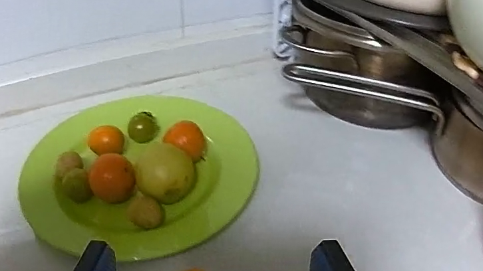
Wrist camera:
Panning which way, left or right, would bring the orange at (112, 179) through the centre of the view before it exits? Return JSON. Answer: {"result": "left"}
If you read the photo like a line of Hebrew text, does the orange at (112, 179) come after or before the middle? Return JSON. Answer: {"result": "after"}
